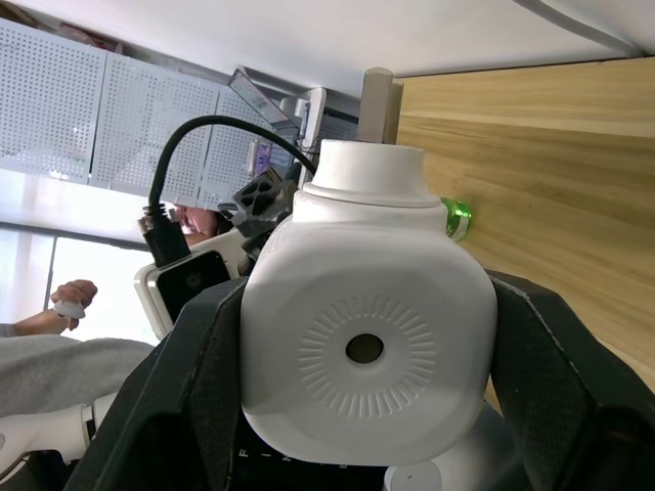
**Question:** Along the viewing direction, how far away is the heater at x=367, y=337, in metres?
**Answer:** About 0.088 metres

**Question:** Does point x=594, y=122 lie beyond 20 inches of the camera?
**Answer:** No

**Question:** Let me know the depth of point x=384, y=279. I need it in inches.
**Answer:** About 3.2 inches

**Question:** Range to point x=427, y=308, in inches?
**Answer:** About 3.3 inches

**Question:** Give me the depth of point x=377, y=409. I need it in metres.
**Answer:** About 0.090 metres

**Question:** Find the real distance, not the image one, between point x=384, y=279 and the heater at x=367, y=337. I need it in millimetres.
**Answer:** About 15 millimetres

